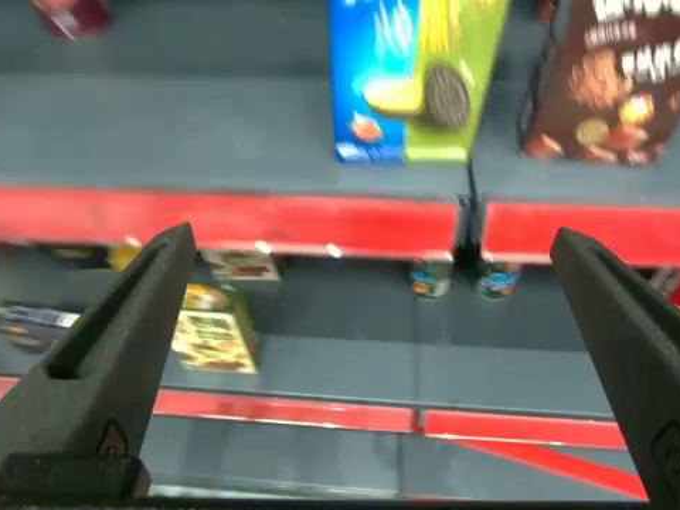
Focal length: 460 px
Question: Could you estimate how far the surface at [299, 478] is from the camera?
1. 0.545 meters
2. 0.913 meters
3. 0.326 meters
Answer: 2.

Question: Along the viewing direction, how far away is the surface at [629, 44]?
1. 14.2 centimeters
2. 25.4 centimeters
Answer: 2.

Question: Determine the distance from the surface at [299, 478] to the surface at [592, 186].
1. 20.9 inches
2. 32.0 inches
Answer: 2.

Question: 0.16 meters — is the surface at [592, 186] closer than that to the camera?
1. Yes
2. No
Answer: 2.

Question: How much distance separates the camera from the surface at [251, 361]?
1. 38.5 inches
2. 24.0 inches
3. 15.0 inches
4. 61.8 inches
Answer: 2.

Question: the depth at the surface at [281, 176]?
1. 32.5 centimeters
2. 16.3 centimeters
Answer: 1.

